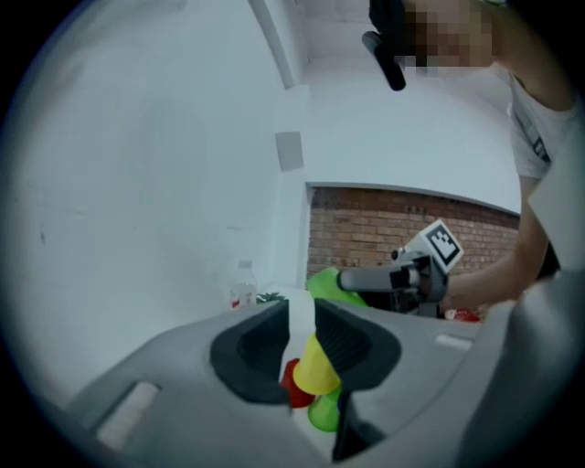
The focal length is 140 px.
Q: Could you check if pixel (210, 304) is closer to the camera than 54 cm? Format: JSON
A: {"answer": true}
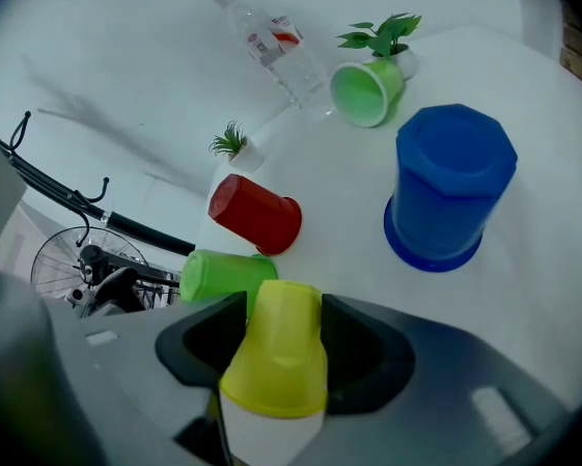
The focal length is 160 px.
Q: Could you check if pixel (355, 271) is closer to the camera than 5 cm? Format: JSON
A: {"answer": false}
